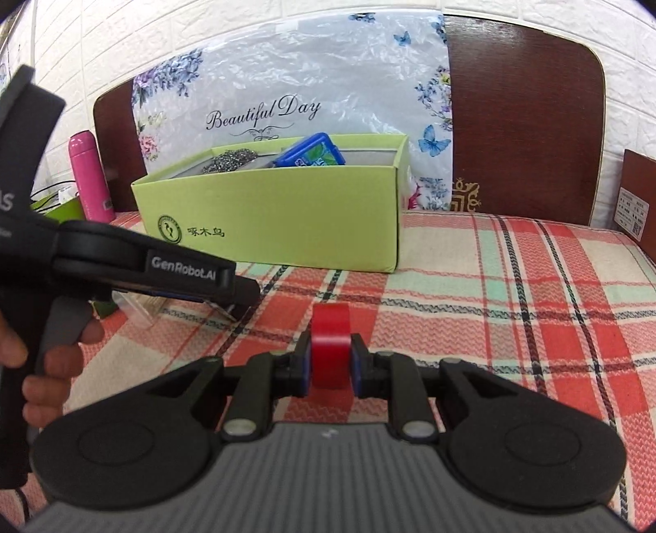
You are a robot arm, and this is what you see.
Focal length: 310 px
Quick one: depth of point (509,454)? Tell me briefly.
It's about 42 millimetres away.
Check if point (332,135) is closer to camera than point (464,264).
nope
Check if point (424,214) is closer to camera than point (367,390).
nope
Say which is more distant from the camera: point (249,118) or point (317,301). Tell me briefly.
Point (249,118), it's more distant.
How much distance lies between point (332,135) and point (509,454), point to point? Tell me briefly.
I get 360 millimetres.
